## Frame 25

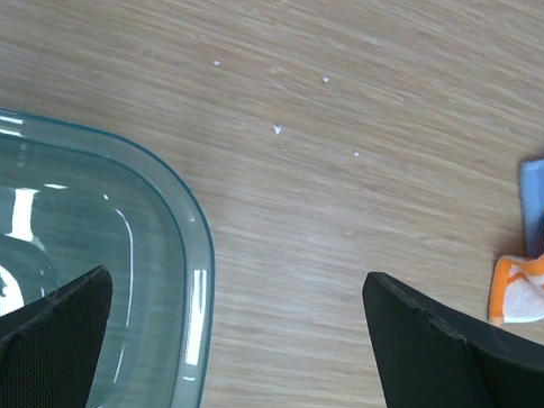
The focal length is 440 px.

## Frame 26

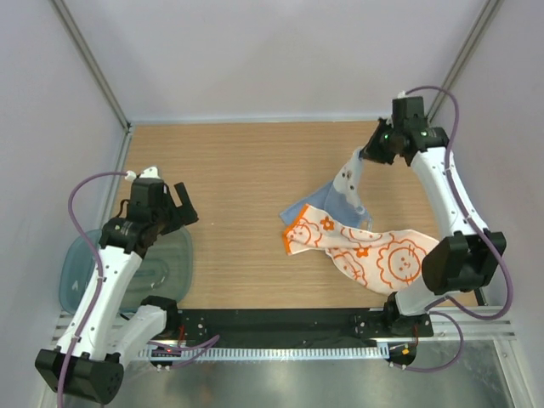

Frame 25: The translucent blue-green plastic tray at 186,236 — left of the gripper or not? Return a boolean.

true

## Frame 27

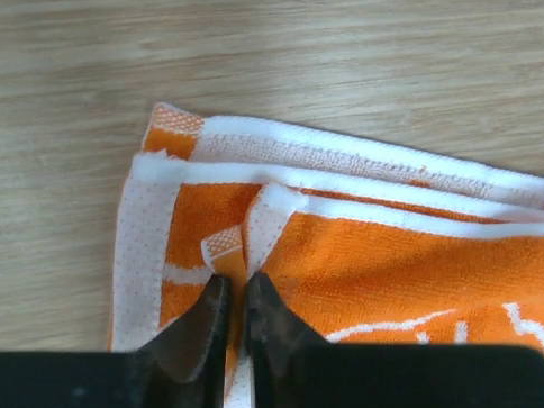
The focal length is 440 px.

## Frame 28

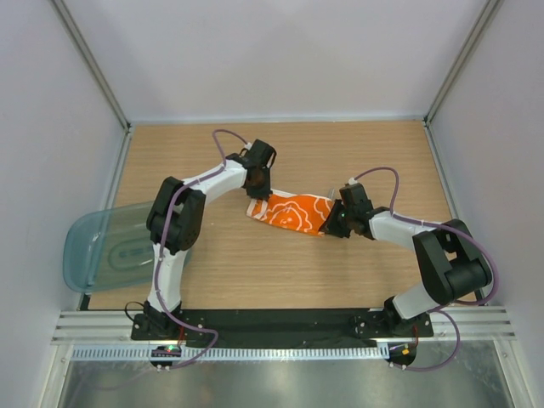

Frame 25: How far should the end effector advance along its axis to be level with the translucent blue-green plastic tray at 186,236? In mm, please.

72 millimeters more.

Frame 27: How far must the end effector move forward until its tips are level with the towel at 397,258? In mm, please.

Approx. 9 millimeters.

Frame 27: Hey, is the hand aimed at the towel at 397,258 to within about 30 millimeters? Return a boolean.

false

